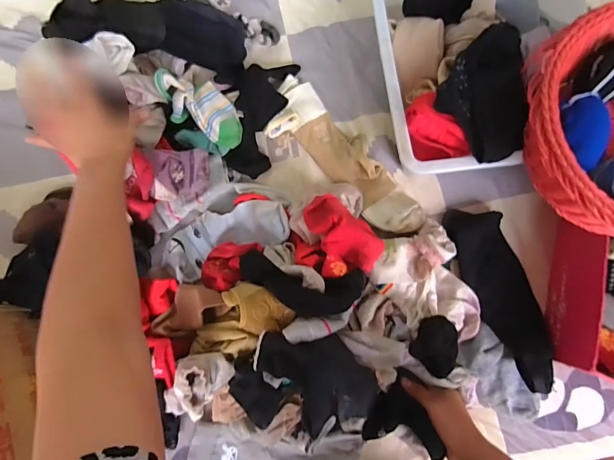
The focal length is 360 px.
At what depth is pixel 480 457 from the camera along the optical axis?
0.433 meters

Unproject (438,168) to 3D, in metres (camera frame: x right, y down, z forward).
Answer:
(0.169, -0.079, 0.470)

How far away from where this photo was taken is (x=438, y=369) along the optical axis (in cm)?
48.4

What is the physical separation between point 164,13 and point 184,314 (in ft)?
1.470

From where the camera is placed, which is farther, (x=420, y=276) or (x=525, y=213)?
(x=525, y=213)

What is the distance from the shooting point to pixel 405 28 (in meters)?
0.512

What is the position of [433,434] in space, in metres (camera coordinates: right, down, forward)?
(0.164, 0.267, 0.475)

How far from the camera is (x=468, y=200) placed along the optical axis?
56.9 centimetres

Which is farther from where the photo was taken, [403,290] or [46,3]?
[46,3]

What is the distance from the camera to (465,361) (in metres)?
0.501

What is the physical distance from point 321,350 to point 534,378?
0.884 feet

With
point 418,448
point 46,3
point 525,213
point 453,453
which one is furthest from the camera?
point 46,3

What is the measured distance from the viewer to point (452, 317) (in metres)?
0.494

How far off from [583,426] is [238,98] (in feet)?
2.227

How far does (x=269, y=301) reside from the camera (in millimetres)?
467

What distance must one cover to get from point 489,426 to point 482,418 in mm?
12

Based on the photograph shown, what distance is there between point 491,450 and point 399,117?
426 mm

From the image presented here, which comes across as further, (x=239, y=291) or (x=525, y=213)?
(x=525, y=213)

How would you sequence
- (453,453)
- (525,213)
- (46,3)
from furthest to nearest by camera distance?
(46,3)
(525,213)
(453,453)

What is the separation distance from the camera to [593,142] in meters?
0.408

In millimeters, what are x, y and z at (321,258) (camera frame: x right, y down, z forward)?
(20, 38, 483)

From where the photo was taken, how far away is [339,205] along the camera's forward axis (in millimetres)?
508

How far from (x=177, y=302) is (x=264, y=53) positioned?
43.1 cm
